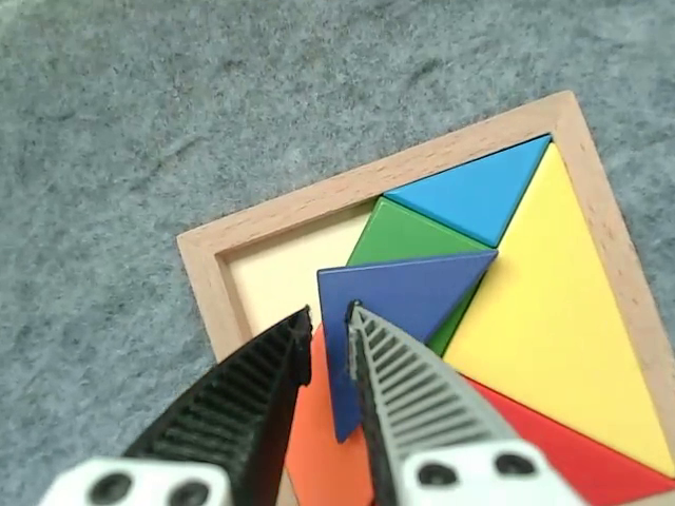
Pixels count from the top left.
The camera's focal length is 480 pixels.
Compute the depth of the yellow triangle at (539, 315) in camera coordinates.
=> 12.9 cm
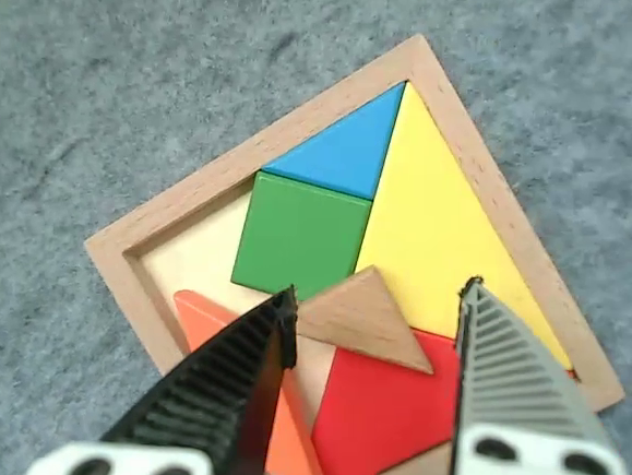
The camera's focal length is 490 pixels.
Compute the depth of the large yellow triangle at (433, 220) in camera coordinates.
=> 14.1 cm
